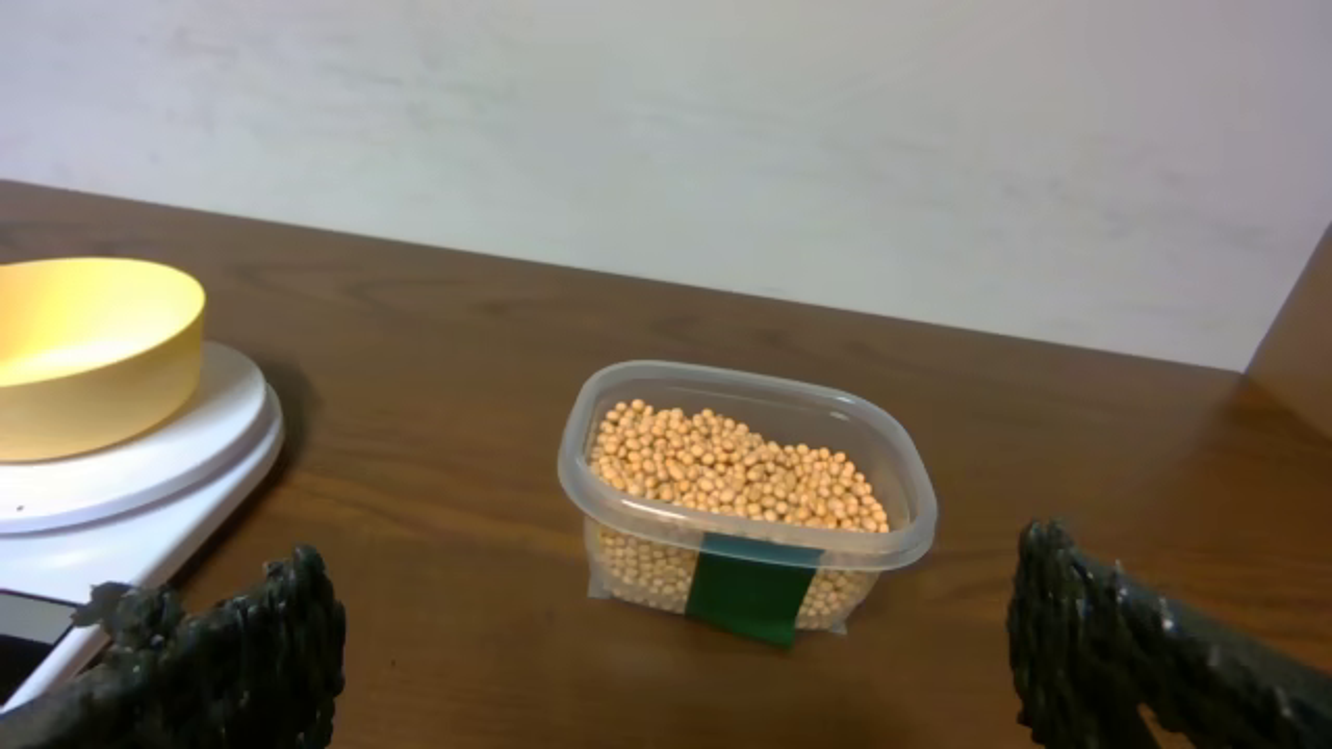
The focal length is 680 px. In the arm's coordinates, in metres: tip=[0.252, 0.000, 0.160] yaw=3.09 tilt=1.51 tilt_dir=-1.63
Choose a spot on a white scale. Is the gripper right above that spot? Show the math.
White scale: pixel (113, 510)
Where the gripper would land: below the image
Error right in the image ≈ -0.206 m
Error up in the image ≈ 0.141 m
Image right, in the arm's axes = (cos(yaw), sin(yaw)) = (cos(3.09), sin(3.09)) = (-0.999, 0.052)
Image up, in the arm's axes = (-sin(yaw), cos(yaw)) = (-0.052, -0.999)
Move = error right * image right + error up * image up = -0.206 * (-0.999, 0.052) + 0.141 * (-0.052, -0.999) = (0.198, -0.152) m
Target = tip + move = (0.252, 0.000) + (0.198, -0.152) = (0.450, -0.152) m
Length of the move = sqrt(0.198^2 + (-0.152)^2) = 0.250 m
Lined up (within 0.02 m)? 0.250 >= 0.02, so no
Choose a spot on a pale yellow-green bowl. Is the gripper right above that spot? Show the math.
Pale yellow-green bowl: pixel (98, 313)
Where the gripper would land: below the image
Error right in the image ≈ -0.269 m
Error up in the image ≈ 0.234 m
Image right, in the arm's axes = (cos(yaw), sin(yaw)) = (cos(3.09), sin(3.09)) = (-0.999, 0.052)
Image up, in the arm's axes = (-sin(yaw), cos(yaw)) = (-0.052, -0.999)
Move = error right * image right + error up * image up = -0.269 * (-0.999, 0.052) + 0.234 * (-0.052, -0.999) = (0.257, -0.248) m
Target = tip + move = (0.252, 0.000) + (0.257, -0.248) = (0.509, -0.248) m
Length of the move = sqrt(0.257^2 + (-0.248)^2) = 0.357 m
Lined up (within 0.02 m)? 0.357 >= 0.02, so no
